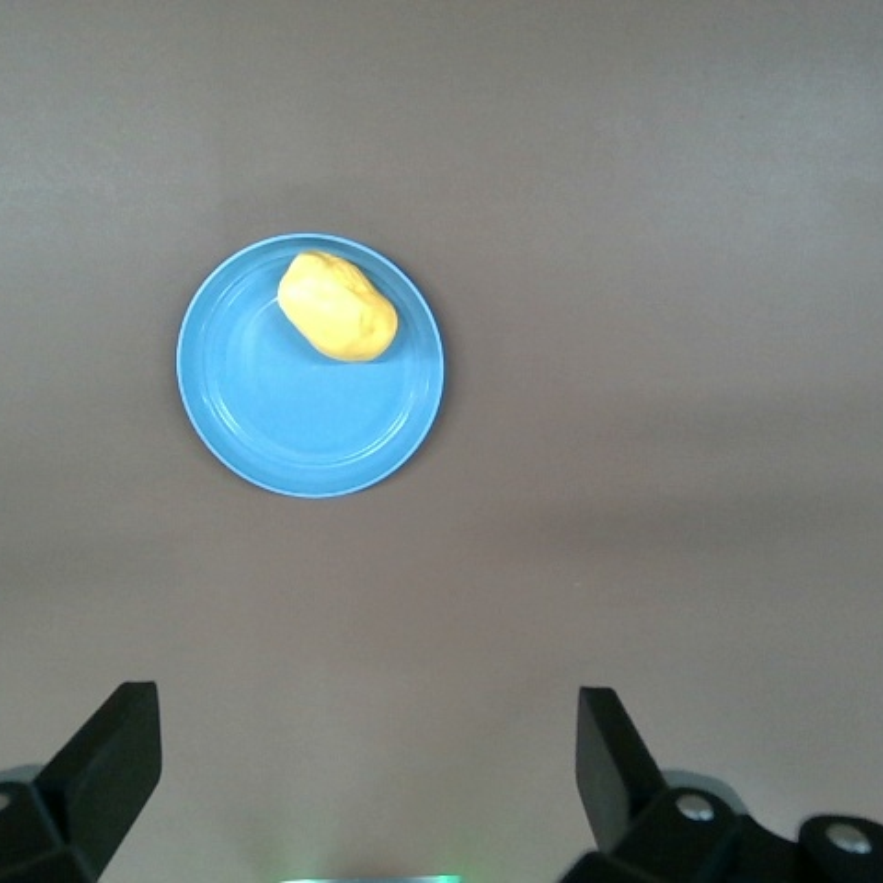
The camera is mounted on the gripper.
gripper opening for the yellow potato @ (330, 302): 60 millimetres
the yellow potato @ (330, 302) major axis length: 89 millimetres
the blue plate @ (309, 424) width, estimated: 199 millimetres
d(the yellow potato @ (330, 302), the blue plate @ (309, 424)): 109 millimetres
